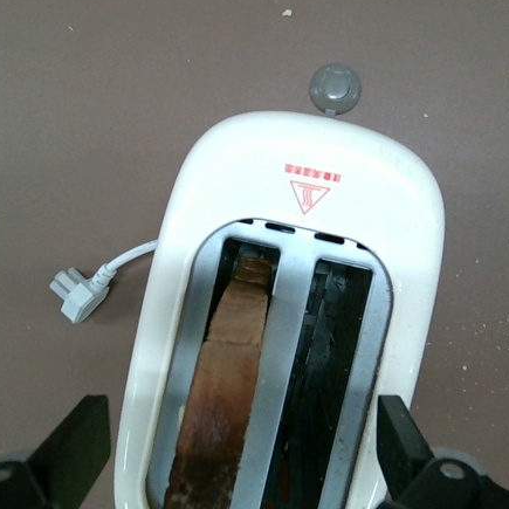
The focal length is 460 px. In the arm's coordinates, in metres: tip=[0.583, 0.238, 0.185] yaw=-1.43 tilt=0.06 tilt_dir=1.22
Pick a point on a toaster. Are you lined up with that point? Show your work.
Toaster: at (281, 334)
Where the gripper would land: (244, 404)
Gap right in the picture ≈ 0.012 m
Gap up in the picture ≈ 0.014 m
Picture right, in the arm's axes = (cos(yaw), sin(yaw)) = (cos(-1.43), sin(-1.43)) = (0.140, -0.990)
Picture up, in the arm's axes = (-sin(yaw), cos(yaw)) = (0.990, 0.140)
Move = gap right · picture right + gap up · picture up = 0.012 · (0.140, -0.990) + 0.014 · (0.990, 0.140) = (0.016, -0.010) m
Target = tip + move = (0.583, 0.238) + (0.016, -0.010) = (0.599, 0.228) m
Length of the move = √(0.016² + (-0.010)²) = 0.019 m
Lined up (within 0.02 m)? 0.019 < 0.02, so yes
